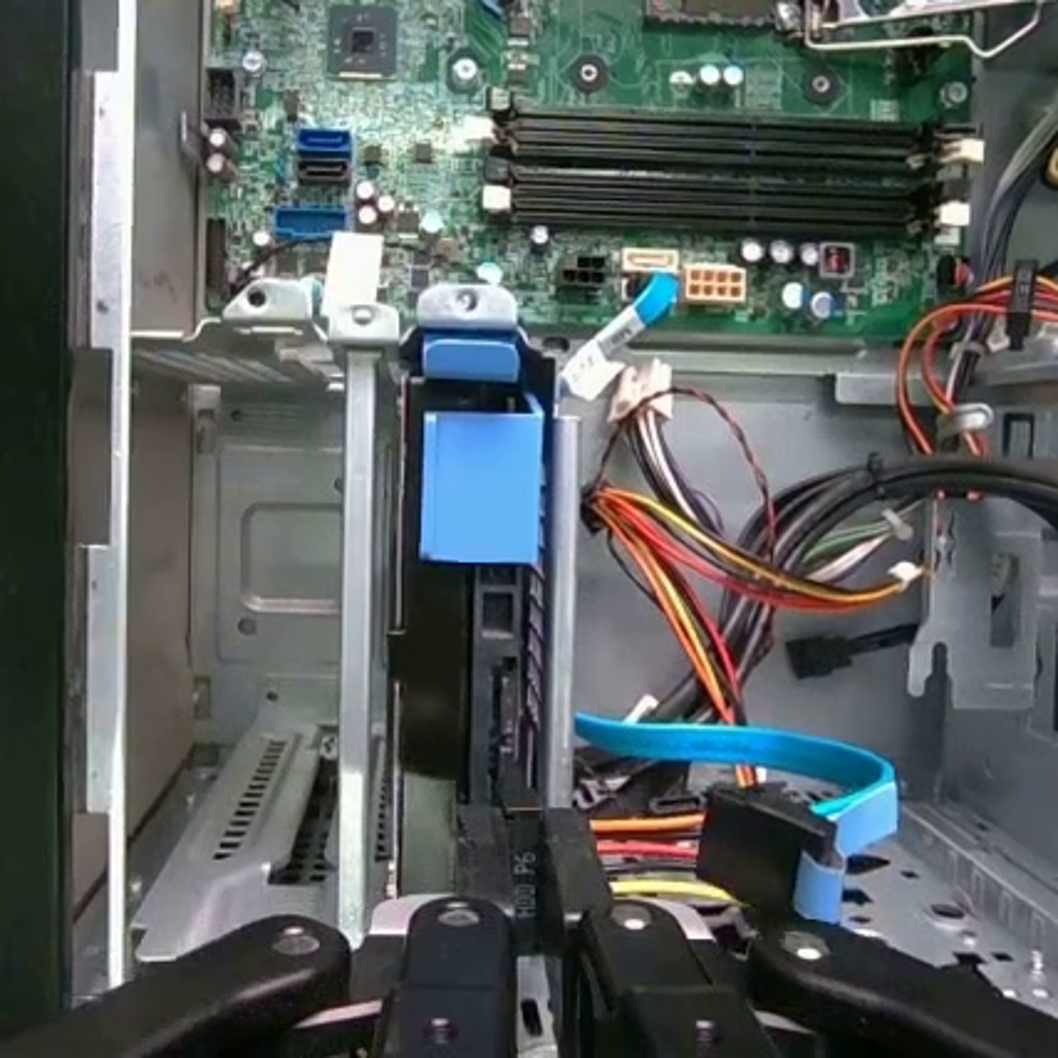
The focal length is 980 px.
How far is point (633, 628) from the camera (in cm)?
33.0
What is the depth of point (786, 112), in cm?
31.1
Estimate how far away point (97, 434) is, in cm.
16.0
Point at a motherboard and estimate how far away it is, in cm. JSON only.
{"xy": [538, 78], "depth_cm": 30.8}
